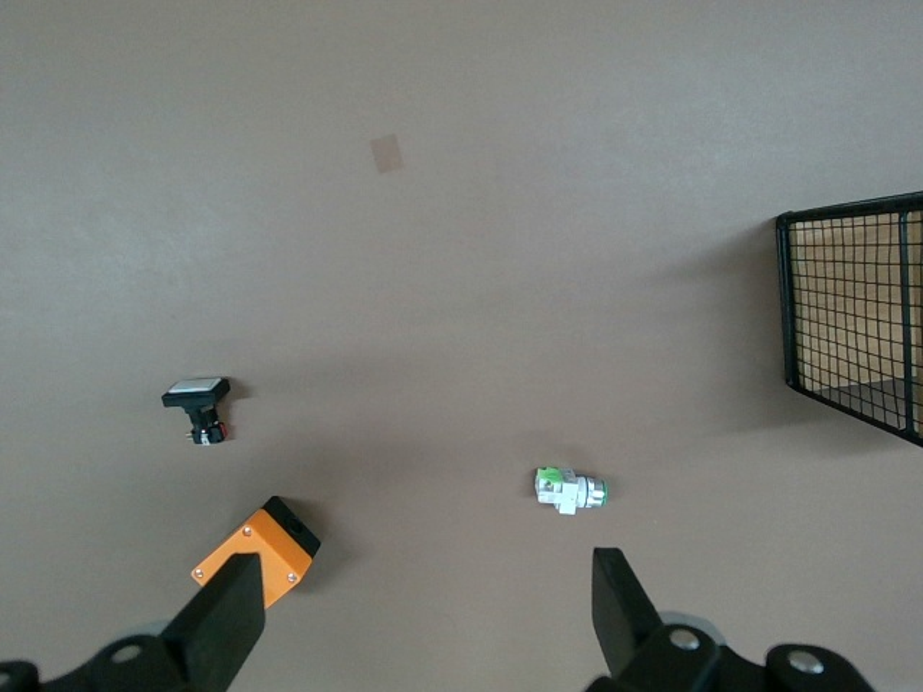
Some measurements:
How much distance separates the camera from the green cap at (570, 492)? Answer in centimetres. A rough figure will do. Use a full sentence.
The distance from the camera to the green cap at (570, 492) is 50 centimetres.

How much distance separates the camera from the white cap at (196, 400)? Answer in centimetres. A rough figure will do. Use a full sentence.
The distance from the camera to the white cap at (196, 400) is 51 centimetres.

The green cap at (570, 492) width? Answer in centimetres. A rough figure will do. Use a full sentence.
A gripper closing on the green cap at (570, 492) needs an opening of about 4 centimetres.

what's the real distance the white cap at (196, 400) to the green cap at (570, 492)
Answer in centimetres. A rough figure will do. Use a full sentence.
Going straight from the white cap at (196, 400) to the green cap at (570, 492) covers 35 centimetres.

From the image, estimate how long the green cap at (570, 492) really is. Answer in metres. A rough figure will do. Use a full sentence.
Based on the photo, the length of the green cap at (570, 492) is estimated at 0.07 metres.

